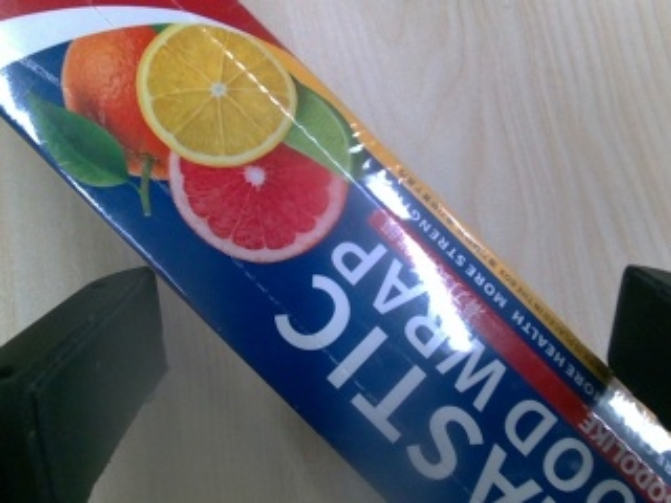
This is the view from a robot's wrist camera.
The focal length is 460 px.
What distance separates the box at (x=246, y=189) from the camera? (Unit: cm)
The depth is 8.7cm.
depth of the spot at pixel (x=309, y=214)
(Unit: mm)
87mm or so.
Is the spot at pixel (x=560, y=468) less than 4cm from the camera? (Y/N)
N
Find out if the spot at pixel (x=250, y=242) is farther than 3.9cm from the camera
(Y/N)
Y
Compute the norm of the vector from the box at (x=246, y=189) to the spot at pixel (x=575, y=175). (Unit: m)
About 0.123m.
